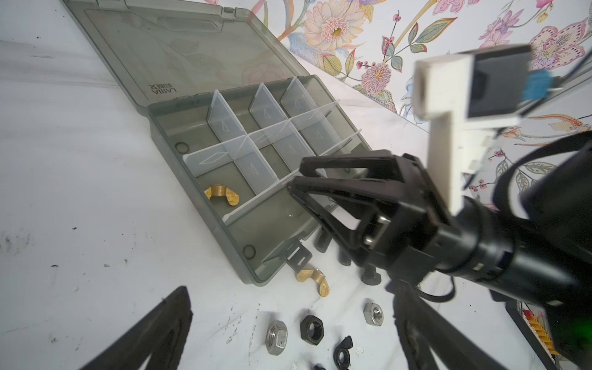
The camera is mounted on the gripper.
**Quick one: depth of the surface at column 397, row 94? Report lengths in centimetres.**
64.9 cm.

**What depth would a depth sensor at the camera report for the smoky grey organizer box seen at column 179, row 134? Report lengths in centimetres.**
25.5 cm.

**Quick one: depth of the surface at column 404, row 319? Report lengths in centimetres.**
8.7 cm.

**what is distance of the surface at column 413, row 293 to the camera
Report lengths in centimetres.**
8.4 cm.

